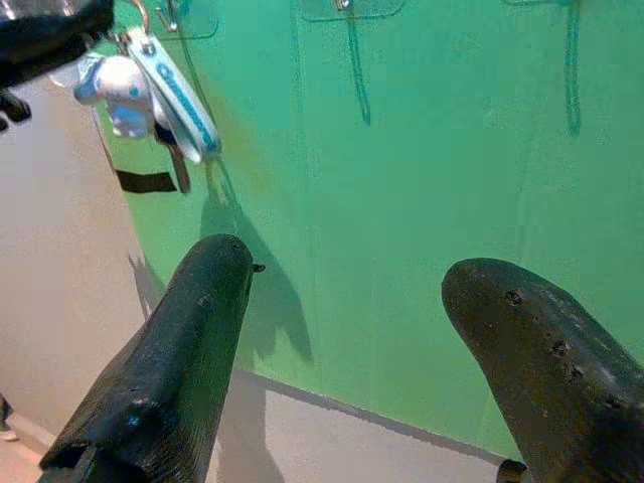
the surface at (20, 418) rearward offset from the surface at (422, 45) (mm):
723
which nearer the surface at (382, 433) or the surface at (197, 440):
surface at (197, 440)
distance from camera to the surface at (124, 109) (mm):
210
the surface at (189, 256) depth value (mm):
90
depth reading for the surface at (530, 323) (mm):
71
